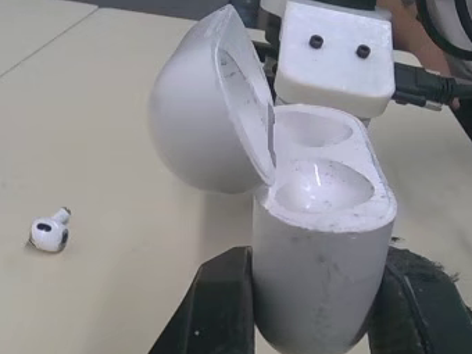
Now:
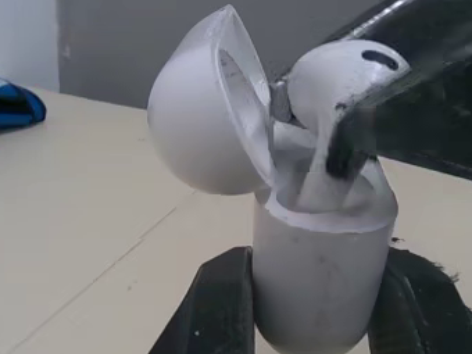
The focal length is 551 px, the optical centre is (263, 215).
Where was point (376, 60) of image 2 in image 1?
moved
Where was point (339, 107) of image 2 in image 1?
moved
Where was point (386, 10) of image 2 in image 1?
moved
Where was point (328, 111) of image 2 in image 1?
moved
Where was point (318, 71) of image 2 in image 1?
moved
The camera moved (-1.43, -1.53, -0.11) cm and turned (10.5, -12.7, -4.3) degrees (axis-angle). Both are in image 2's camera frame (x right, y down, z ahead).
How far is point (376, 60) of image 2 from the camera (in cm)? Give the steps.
In image 1: it moved, so can't triangulate
Estimated depth ≈ 6.8 cm
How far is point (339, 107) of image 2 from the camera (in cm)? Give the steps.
In image 1: it moved, so can't triangulate
Estimated depth ≈ 6.5 cm
